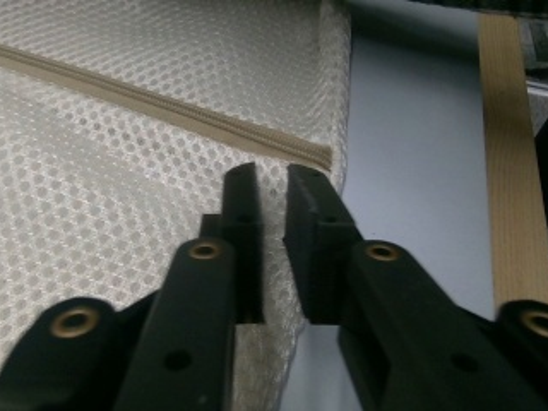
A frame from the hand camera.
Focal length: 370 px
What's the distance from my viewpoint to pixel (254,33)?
5.8 inches
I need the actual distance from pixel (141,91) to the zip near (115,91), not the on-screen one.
0.3 inches
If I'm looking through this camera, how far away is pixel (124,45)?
5.4 inches
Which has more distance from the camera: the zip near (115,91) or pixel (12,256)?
the zip near (115,91)
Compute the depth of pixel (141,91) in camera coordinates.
4.8 inches
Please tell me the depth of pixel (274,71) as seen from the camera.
5.5 inches
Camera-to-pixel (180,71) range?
5.2 inches
